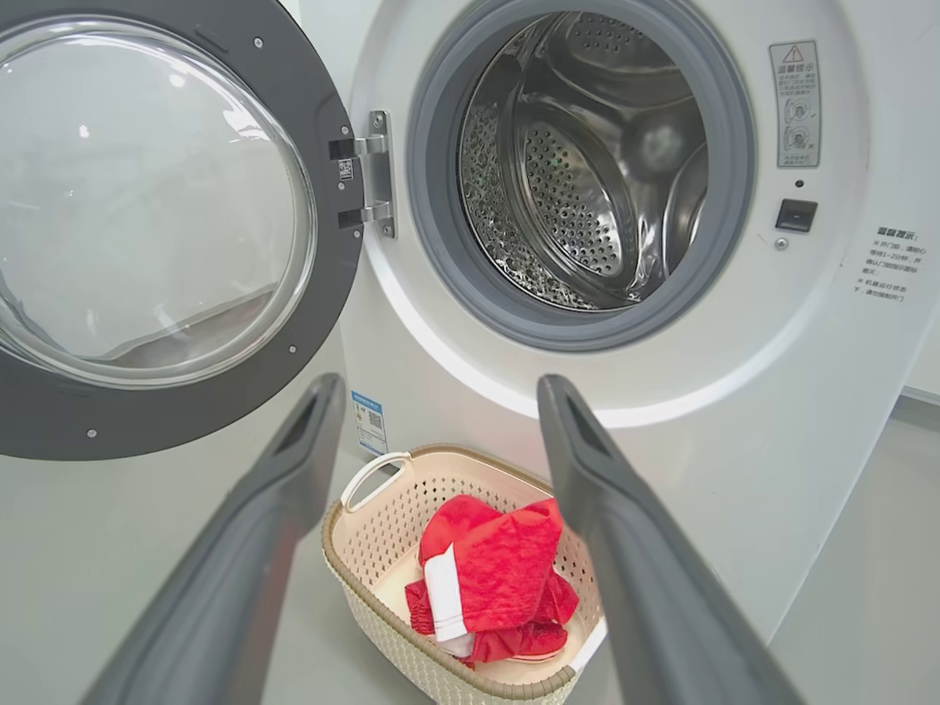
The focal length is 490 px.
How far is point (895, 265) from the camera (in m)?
0.29
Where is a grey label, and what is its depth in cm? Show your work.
Location: (794, 57)
Edges: (793, 42), (802, 167)
Size in the image = √((802 − 793)² + (167 − 42)²) = 125 px
True size ≈ 7.6 cm
Depth = focal length × true size ÷ size in the image = 490 × 7.6 ÷ 125 = 29.8 cm
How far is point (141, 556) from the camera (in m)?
0.67
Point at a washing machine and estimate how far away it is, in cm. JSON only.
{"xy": [615, 185], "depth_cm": 76.4}
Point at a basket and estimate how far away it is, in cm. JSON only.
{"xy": [375, 528], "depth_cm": 57.8}
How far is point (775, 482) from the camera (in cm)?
40.1
